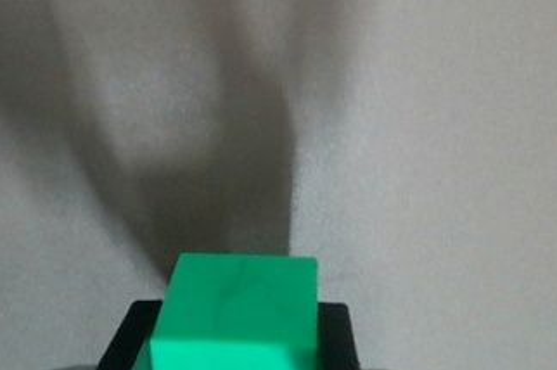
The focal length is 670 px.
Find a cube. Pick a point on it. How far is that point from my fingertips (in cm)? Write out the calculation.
Where the fingertips would meet: pixel (238, 369), depth ≈ 16.4 cm
Cube: pixel (234, 369), depth ≈ 13.4 cm
Forward = object depth - fingertip depth = 13.4 - 16.4 = -3.0 cm
Right of the fingertips ≈ 0.1 cm
Down from the fingertips ≈ -1.2 cm
Total distance = sqrt(forward^2 + right^2 + down^2) = sqrt((-3.0)^2 + 0.1^2 + (-1.2)^2) = 3.2 cm
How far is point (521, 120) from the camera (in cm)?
18.4
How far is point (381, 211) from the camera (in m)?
0.19
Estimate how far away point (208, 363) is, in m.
0.13
